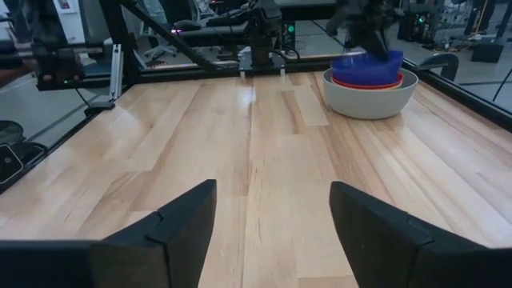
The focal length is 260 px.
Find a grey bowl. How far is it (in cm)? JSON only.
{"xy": [368, 101], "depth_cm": 42.2}
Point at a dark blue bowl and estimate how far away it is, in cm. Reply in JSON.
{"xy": [370, 66], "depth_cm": 42.9}
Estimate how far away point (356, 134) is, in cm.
41.3
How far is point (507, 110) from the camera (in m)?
0.409
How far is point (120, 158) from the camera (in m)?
0.396
